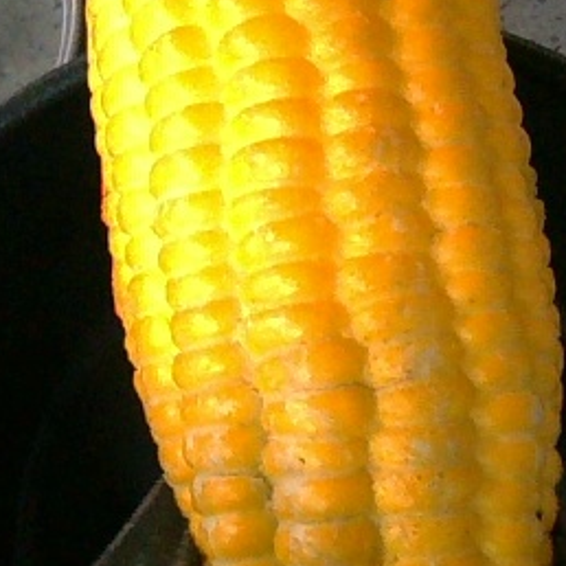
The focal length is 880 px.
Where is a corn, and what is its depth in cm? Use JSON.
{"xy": [325, 216], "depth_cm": 7.7}
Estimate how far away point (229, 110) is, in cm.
8.2
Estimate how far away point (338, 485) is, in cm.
7.3
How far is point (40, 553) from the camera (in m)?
0.189
